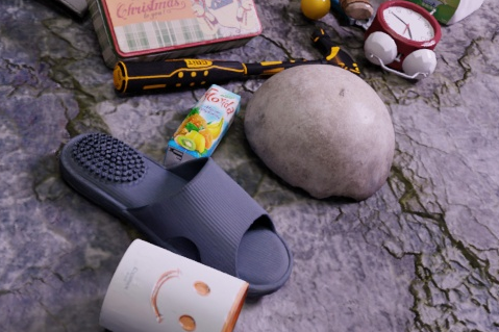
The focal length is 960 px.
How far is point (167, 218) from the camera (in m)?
0.885
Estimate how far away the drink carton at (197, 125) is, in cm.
103.6
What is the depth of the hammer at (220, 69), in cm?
114.2
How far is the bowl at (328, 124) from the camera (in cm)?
105.6
